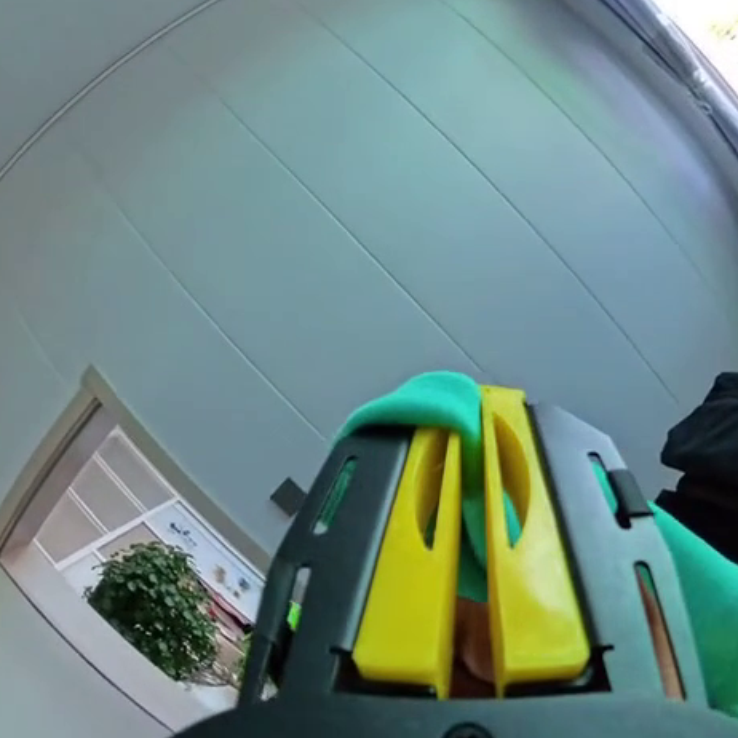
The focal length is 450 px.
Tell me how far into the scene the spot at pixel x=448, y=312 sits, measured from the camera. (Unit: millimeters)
1441 millimeters.
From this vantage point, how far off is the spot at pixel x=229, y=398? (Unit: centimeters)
139.5 centimeters.
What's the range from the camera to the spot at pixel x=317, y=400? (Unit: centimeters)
140.5 centimeters.
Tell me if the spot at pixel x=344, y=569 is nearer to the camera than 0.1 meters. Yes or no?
Yes.
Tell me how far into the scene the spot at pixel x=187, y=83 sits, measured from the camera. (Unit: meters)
1.427 meters.
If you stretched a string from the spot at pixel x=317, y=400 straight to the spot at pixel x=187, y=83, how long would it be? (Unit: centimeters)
124.4 centimeters.
